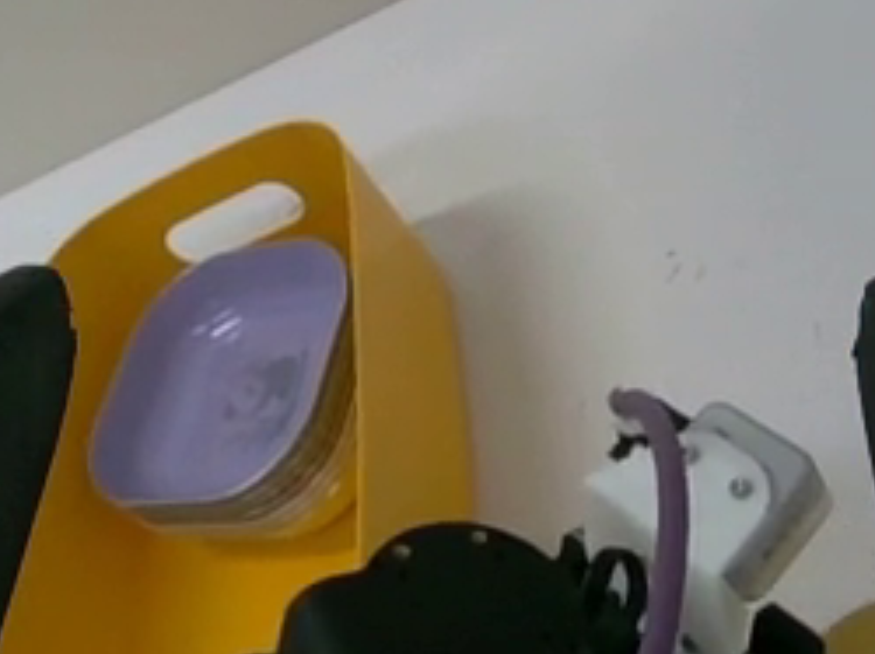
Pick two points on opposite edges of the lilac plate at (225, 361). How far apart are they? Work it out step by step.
Real size ≈ 13.9 cm
Opposite edges: (176, 510), (264, 244)
Apparent size = √((264 - 176)² + (510 - 244)²) = 280 px
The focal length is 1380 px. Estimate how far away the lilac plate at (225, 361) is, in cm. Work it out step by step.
Depth = focal length · real size / apparent size = 1380 · 13.9 / 280 = 68.5 cm
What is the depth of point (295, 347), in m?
0.703
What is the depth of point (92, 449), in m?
0.682
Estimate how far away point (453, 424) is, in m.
0.643
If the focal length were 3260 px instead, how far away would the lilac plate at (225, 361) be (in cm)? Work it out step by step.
Depth = focal length · real size / apparent size = 3260 · 13.9 / 280 = 161.8 cm
